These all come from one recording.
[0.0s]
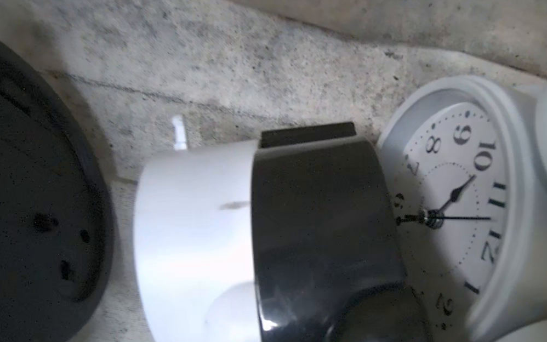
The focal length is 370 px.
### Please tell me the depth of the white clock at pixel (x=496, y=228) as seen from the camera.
Approx. 10.1 cm

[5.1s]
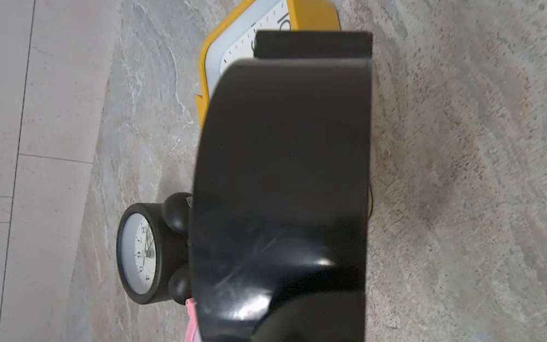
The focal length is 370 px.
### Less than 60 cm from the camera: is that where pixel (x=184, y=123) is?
Yes

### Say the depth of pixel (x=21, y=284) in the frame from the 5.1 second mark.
Approx. 63.2 cm

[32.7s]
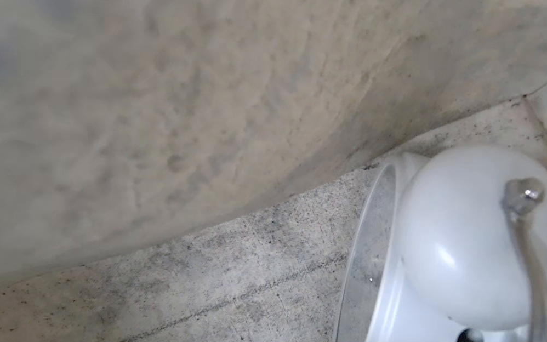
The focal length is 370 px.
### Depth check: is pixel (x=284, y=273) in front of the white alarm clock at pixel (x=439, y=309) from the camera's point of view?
No

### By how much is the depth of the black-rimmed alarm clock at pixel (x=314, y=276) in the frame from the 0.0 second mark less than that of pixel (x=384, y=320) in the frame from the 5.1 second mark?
10.1 cm

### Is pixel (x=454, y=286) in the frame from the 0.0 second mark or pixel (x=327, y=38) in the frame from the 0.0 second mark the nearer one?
Pixel (x=454, y=286) in the frame from the 0.0 second mark

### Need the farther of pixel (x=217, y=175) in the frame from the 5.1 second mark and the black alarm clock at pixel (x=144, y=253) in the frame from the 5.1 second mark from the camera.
The black alarm clock at pixel (x=144, y=253) in the frame from the 5.1 second mark

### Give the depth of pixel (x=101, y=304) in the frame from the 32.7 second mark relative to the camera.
Approx. 23.9 cm

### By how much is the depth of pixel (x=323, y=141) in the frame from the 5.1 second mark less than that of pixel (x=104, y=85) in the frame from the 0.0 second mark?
12.4 cm

